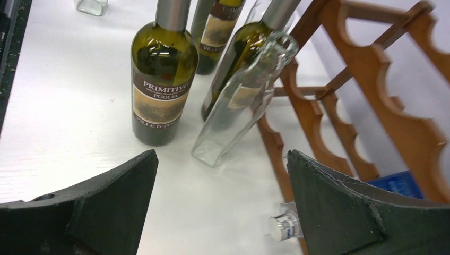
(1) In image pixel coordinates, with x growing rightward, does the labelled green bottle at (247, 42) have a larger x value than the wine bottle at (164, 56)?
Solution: Yes.
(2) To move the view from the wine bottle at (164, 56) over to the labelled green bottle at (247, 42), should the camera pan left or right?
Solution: Right.
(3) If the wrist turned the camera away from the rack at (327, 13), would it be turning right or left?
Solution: Left.
